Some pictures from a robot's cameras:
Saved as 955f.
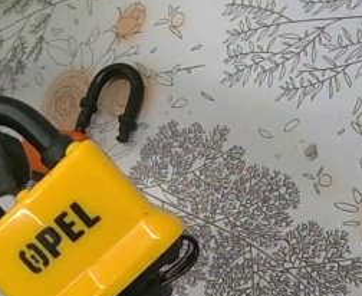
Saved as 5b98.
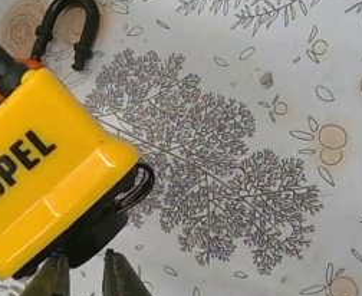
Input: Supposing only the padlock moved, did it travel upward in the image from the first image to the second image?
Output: yes
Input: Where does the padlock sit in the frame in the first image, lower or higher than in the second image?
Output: lower
